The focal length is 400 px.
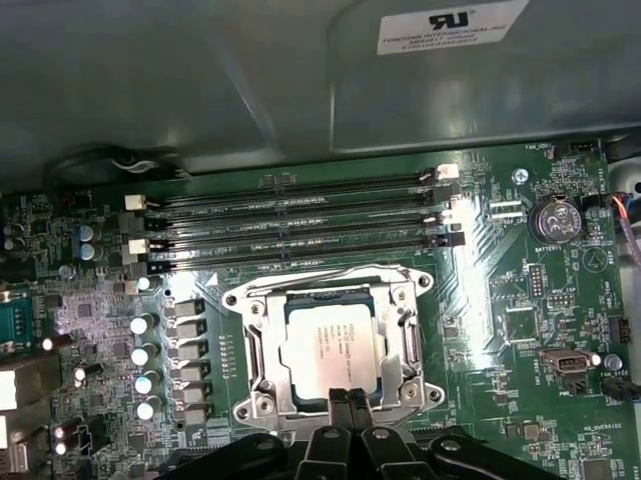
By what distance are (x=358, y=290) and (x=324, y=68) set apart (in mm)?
110

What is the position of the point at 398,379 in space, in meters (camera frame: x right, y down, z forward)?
(0.037, 0.063, 0.185)

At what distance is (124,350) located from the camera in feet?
0.64

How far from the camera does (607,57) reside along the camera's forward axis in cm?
11.2

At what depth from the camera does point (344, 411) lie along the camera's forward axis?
132mm

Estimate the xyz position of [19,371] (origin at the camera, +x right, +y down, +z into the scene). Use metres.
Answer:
(-0.130, 0.055, 0.170)

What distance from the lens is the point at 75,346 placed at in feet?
0.64

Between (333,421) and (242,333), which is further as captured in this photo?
(242,333)

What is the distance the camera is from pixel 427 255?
19.3 cm

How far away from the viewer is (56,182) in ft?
0.56

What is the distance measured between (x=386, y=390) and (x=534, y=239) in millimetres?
102

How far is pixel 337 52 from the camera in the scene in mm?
95

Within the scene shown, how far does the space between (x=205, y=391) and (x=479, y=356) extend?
133 mm

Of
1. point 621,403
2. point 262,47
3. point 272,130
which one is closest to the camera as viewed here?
point 262,47

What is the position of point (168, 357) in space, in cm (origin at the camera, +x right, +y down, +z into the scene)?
(-7.4, 5.5, 19.4)

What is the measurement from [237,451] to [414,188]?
0.455 ft

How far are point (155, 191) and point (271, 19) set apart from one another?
13.9 centimetres

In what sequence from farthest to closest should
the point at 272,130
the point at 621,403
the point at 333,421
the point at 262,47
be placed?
the point at 621,403 → the point at 272,130 → the point at 333,421 → the point at 262,47

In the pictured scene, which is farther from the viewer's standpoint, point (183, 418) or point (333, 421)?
point (183, 418)

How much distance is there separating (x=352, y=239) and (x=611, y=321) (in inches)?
5.17

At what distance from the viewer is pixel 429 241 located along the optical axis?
189mm

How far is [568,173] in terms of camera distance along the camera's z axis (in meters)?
0.19

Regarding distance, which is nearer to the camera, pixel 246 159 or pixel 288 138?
pixel 288 138
